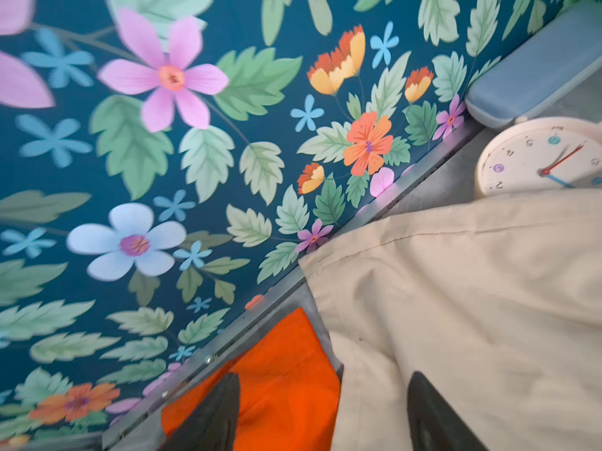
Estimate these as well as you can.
**Could the gripper sweep through the whole left half of the photo and hit the part of the cloth located at (x=544, y=299)?**
No

**Which vertical line of a 3x3 composition grid lies farther from the cream clock: right or left?**
Left

